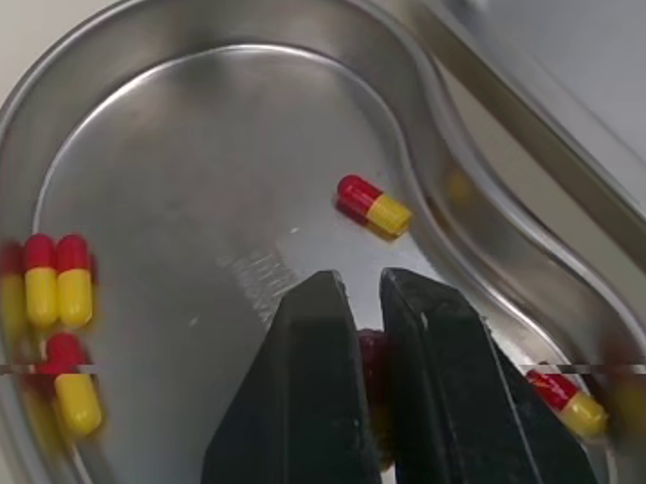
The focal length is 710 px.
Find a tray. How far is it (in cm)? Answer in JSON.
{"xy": [186, 134], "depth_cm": 18.6}
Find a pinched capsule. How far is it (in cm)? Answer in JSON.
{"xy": [74, 266], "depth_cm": 16.0}
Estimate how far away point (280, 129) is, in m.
0.185
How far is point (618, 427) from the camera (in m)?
0.138
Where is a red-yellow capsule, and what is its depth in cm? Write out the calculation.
Pixel: (376, 208)
Endpoints: (337, 185), (406, 228)
Size in the image = √((406 - 337)² + (228 - 185)²) = 81 px
True size ≈ 2.0 cm
Depth = focal length · true size / size in the image = 710 · 2.0 / 81 = 17.5 cm
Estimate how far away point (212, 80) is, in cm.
19.3
